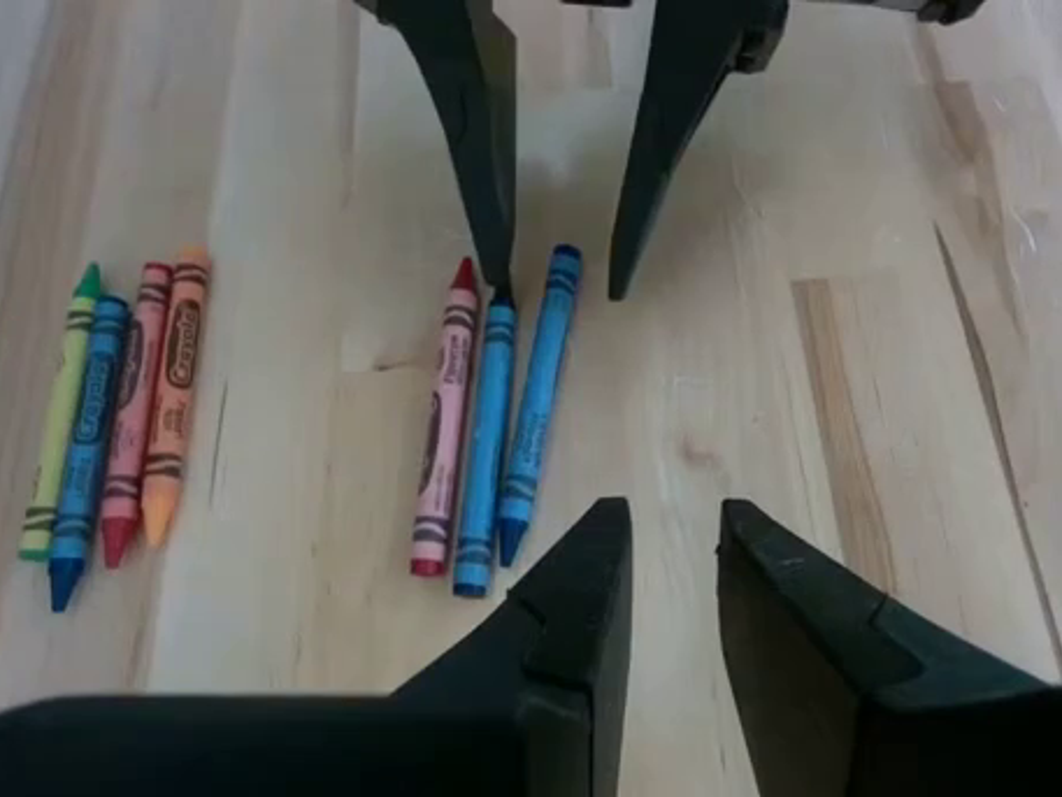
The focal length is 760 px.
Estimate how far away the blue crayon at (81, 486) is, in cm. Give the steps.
Real size ≈ 9.2 cm
Edge pixels: (59, 613), (115, 297)
Size in pixels = √((115 - 59)² + (613 - 297)²) = 321 px
Distance = focal length · real size / size in pixels = 760 · 9.2 / 321 = 21.8 cm
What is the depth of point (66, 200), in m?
0.250
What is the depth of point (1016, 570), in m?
0.180
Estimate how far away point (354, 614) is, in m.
0.191
